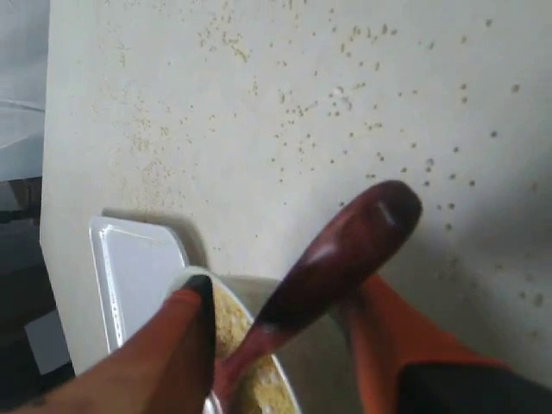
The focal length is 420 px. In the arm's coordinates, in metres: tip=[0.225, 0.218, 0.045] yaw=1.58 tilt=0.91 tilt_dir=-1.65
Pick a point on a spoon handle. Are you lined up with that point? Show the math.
Spoon handle: at (345, 250)
Where the gripper would land if lowered straight down: (280, 308)
Gap right in the picture ~ 0.025 m
Gap up in the picture ~ 0.029 m
Picture right, in the arm's axes = (cos(yaw), sin(yaw)) = (cos(1.58), sin(1.58)) = (-0.009, 1.000)
Picture up, in the arm's axes = (-sin(yaw), cos(yaw)) = (-1.000, -0.009)
Move = gap right * picture right + gap up * picture up = 0.025 * (-0.009, 1.000) + 0.029 * (-1.000, -0.009) = (-0.029, 0.025) m
Goal = tip + move = (0.225, 0.218) + (-0.029, 0.025) = (0.196, 0.243) m
Length of the move = sqrt((-0.029)**2 + 0.025**2) = 0.038 m
Lined up (within 0.02 m)? 0.038 >= 0.02, so no
